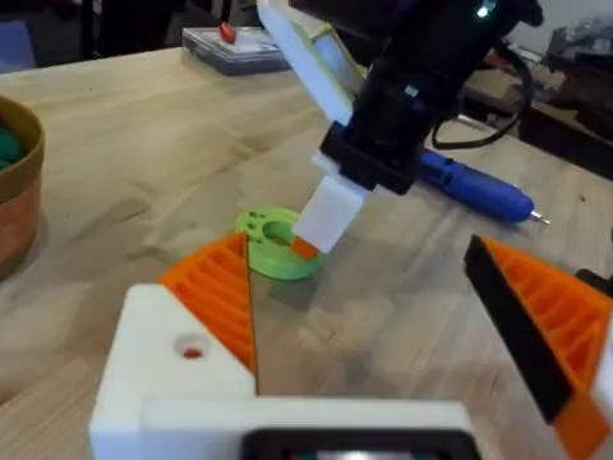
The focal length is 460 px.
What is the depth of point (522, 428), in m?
0.352
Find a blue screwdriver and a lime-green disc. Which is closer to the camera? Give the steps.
Blue screwdriver: pixel (487, 193), depth ≈ 59.0 cm
Lime-green disc: pixel (268, 222), depth ≈ 44.8 cm
Depths: 44.8 < 59.0
Closer to the camera: lime-green disc
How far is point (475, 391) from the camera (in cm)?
37.0
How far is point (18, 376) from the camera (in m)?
0.289
